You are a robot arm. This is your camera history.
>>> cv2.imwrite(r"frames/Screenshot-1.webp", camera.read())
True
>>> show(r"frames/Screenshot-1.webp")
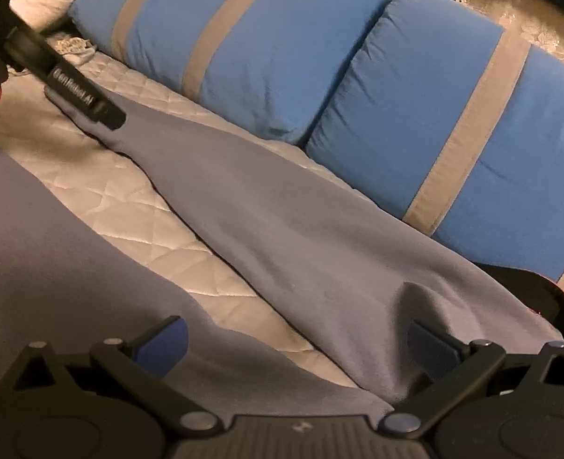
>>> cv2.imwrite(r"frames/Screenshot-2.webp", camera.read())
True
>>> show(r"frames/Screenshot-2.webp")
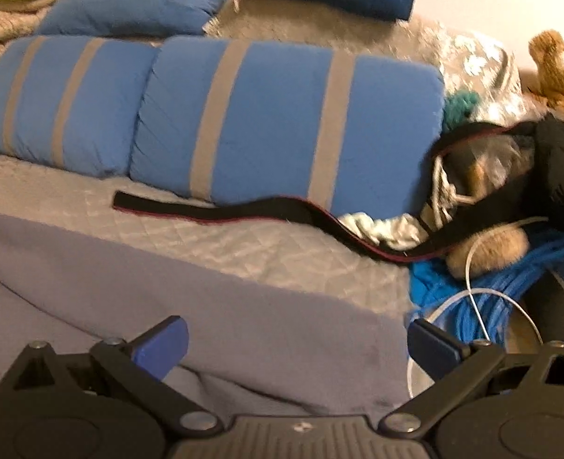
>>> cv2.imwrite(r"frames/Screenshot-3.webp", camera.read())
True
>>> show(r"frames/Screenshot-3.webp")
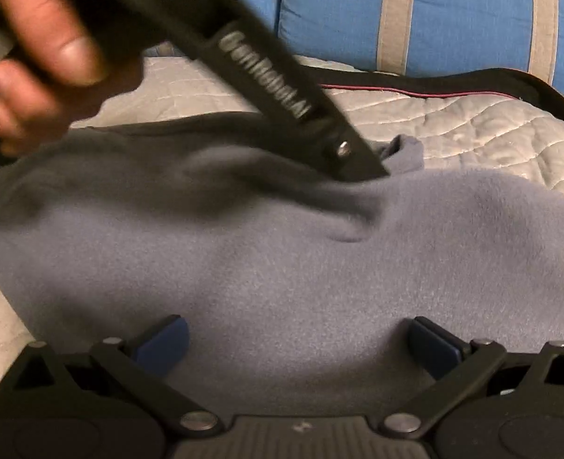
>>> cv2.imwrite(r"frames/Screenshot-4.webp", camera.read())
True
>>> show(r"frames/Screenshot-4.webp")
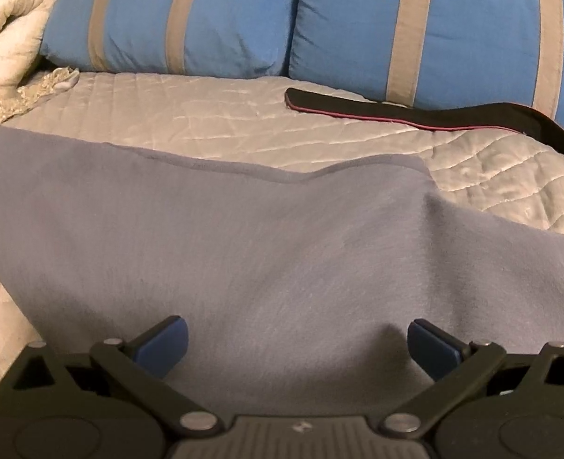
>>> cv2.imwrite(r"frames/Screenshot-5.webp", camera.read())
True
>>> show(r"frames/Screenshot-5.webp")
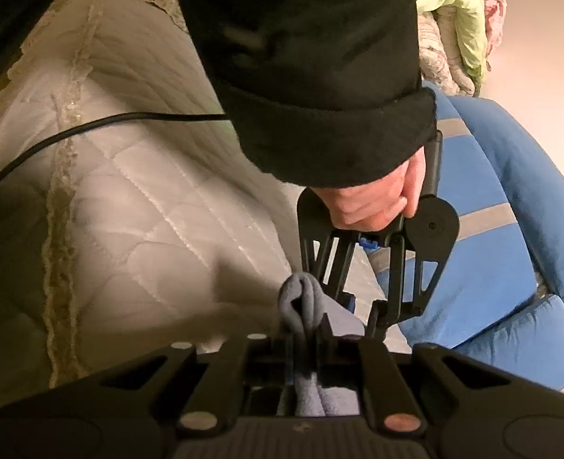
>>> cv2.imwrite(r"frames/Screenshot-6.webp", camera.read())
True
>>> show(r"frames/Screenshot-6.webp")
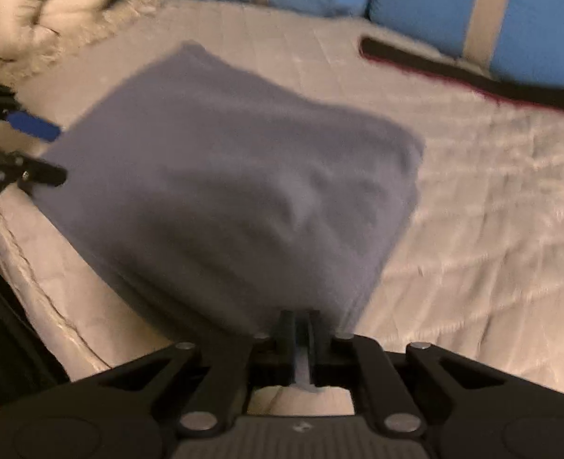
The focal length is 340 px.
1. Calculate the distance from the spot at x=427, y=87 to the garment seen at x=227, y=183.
About 292 millimetres, straight-line.
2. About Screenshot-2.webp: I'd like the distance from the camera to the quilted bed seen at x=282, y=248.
Roughly 504 millimetres.
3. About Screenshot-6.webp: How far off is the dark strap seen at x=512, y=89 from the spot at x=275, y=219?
I get 369 millimetres.
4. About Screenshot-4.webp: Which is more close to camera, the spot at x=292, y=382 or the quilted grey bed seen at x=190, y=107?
The spot at x=292, y=382.
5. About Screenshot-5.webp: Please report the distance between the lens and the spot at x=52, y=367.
Approximately 94 millimetres.
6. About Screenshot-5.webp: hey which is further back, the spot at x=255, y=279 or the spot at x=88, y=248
The spot at x=255, y=279 sits farther back.
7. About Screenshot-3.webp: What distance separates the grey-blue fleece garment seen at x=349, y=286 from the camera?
About 136 millimetres.
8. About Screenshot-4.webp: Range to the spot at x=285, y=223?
Looks like 203 millimetres.
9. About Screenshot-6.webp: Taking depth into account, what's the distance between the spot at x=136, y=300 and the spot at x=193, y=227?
Close to 59 millimetres.
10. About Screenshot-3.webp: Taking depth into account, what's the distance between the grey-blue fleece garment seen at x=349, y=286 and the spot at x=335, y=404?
Around 47 millimetres, point to point.
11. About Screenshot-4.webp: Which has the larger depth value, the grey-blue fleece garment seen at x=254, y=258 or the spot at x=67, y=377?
It would be the grey-blue fleece garment seen at x=254, y=258.
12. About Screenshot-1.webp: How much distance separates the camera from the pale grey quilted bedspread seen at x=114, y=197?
I'd estimate 252 millimetres.
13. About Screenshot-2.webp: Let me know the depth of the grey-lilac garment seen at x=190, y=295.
339 millimetres.
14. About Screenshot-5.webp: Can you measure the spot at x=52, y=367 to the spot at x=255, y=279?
That's roughly 143 millimetres.
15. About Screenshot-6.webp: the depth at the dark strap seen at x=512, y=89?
341 millimetres from the camera.
